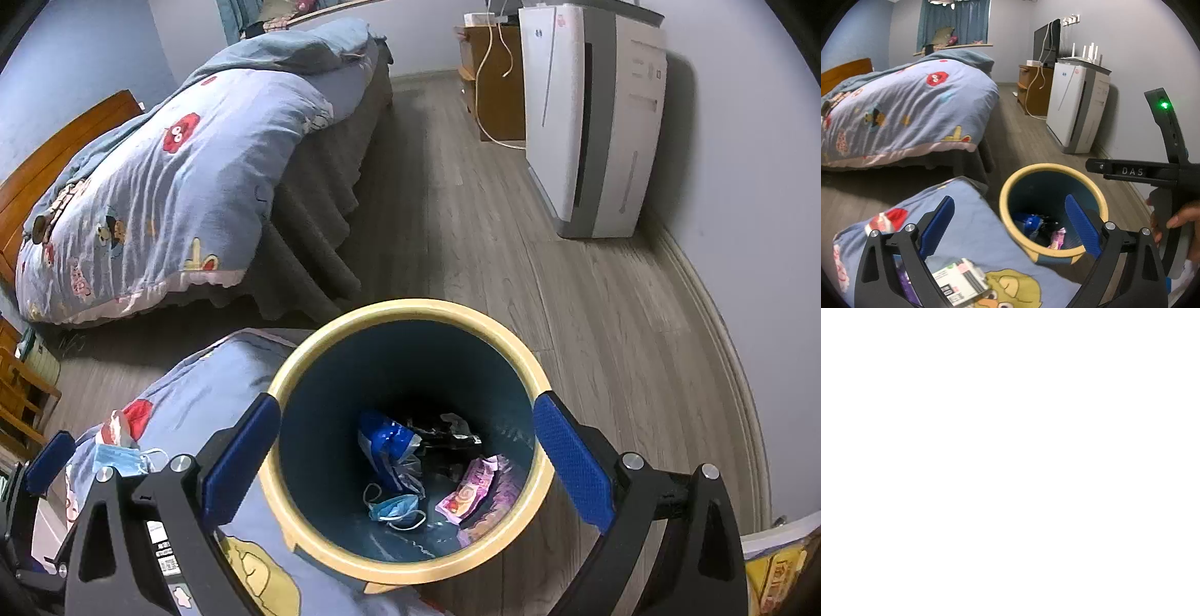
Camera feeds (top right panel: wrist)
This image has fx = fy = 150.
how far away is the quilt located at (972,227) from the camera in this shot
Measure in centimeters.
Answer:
The quilt located at (972,227) sits about 27 centimeters away.
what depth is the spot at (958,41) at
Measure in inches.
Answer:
Around 91 inches.
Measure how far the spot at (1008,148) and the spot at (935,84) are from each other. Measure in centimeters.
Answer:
It's about 63 centimeters.
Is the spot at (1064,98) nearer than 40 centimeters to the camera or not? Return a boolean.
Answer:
false
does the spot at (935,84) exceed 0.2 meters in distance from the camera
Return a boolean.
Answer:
true
